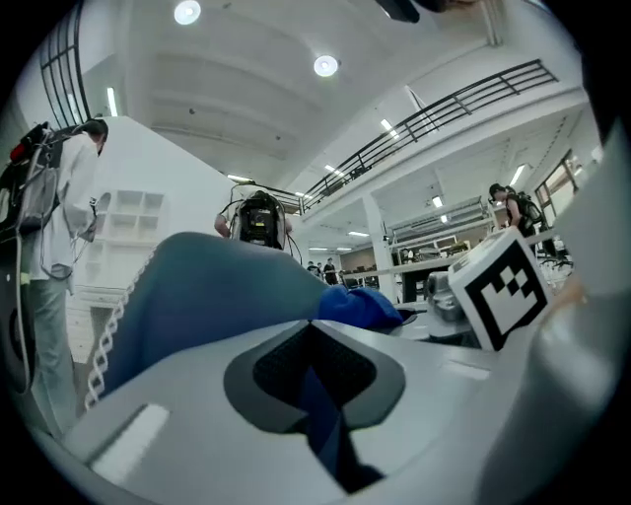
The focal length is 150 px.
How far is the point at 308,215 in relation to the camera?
4.369 m

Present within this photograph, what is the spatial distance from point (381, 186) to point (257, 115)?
4.535m

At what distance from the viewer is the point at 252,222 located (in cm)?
89.7

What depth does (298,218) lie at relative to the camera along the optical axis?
15.248ft

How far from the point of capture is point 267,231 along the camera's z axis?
0.951 meters

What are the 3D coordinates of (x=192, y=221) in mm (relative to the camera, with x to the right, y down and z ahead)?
(-1605, -386, 1665)

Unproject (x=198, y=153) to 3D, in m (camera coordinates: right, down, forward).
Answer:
(-4.406, -3.763, 4.315)

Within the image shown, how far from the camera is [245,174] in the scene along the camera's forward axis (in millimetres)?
5997

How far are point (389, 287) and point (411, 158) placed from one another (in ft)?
8.164

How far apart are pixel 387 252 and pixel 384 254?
8.6 cm

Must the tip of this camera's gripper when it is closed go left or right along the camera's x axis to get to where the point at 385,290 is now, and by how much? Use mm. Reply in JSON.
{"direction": "right", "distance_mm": 1435}

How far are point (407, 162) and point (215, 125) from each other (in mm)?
5803

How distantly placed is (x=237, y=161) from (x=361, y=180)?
5.225 m

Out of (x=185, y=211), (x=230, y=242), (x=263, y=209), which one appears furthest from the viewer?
(x=185, y=211)

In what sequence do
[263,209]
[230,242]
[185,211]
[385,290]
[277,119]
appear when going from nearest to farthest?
[230,242]
[263,209]
[185,211]
[385,290]
[277,119]

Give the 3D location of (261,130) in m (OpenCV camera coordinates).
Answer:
(-1.776, -4.212, 4.252)

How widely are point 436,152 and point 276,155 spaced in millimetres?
5509

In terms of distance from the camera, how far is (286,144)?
4975 mm

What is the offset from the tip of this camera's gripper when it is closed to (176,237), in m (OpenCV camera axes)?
(-0.173, -0.069, 0.034)

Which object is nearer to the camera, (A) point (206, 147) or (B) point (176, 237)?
(B) point (176, 237)

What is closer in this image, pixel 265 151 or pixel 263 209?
pixel 263 209

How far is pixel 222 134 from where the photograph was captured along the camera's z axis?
13.060ft

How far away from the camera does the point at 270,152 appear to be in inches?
205.26

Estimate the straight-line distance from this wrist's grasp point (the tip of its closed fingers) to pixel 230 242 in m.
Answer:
0.175

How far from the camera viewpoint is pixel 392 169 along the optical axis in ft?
8.144
